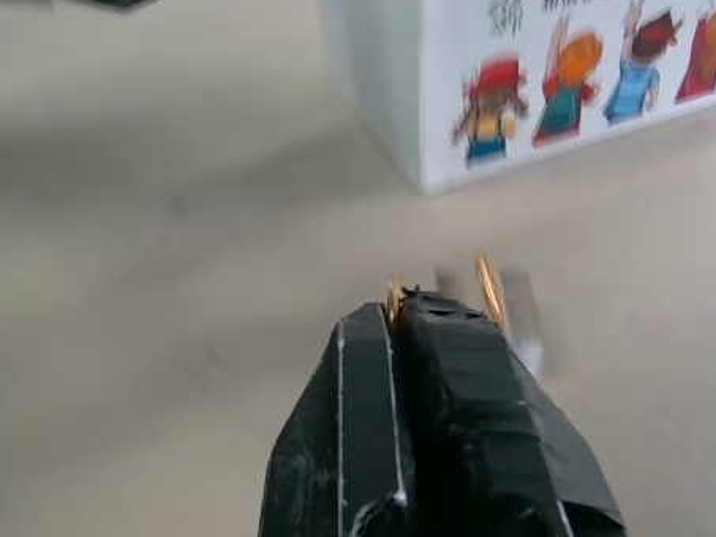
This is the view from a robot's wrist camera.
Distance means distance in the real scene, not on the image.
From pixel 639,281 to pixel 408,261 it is 80mm.
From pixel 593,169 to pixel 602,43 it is 51mm.
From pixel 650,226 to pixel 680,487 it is 105mm.
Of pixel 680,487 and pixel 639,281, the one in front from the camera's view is pixel 680,487.
